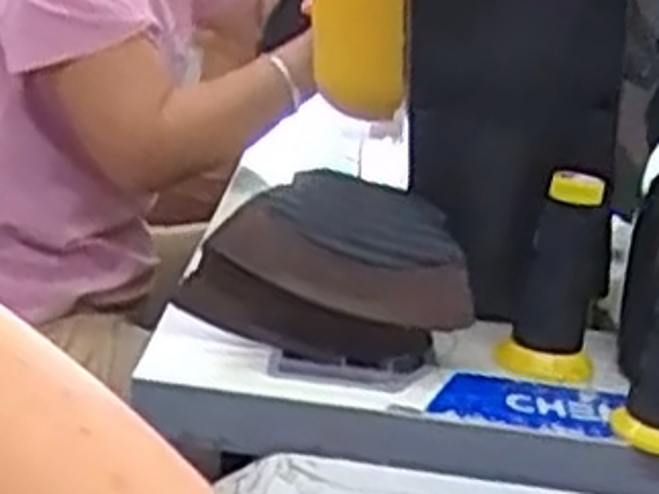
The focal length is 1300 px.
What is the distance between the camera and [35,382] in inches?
9.30

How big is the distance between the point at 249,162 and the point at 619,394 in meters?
0.596

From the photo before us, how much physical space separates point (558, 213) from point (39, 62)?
0.497m

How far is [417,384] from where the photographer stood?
2.367 ft

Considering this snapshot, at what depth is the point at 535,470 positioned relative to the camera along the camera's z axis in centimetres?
67.0

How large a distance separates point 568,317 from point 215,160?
422mm

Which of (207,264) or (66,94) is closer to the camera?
(207,264)

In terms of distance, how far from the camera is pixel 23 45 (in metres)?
1.066

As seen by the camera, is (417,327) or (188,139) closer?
(417,327)

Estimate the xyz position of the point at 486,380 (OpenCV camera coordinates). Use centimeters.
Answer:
(8.9, 7.6, 73.6)

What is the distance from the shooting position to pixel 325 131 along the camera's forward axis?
1.238 m

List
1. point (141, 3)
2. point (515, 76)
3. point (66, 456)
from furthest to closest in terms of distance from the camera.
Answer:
point (141, 3)
point (515, 76)
point (66, 456)

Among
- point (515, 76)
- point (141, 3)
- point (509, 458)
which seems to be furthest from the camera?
point (141, 3)

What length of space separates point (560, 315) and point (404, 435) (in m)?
0.194

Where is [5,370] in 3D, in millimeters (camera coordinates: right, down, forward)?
(-59, 22, 235)

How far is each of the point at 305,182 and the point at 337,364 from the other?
0.360 feet

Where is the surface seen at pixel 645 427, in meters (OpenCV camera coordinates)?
(0.167, 0.096, 0.687)

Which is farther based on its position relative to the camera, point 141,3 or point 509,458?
point 141,3

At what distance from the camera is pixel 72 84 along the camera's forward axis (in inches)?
43.28

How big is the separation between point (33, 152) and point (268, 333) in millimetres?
450

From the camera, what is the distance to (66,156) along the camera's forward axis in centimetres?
111.1

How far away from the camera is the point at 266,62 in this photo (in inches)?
43.50

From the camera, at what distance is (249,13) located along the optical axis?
4.562 ft
